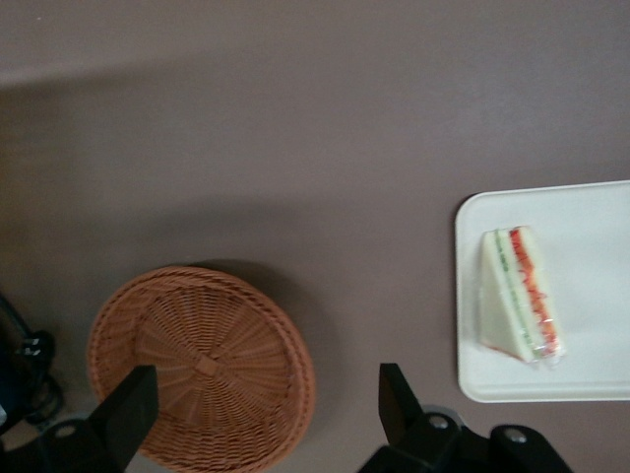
What's the sideways correction so the jaws line up with the sandwich at (517, 292) (cm)?
right by 22.1
The distance from the gripper fingertips to the reddish-brown wicker basket at (198, 366) is what (cm)? Just the number.
39.6
fingertips to the sandwich at (517, 292), forward component along the gripper's axis only (cm)? Just the number.
22.8
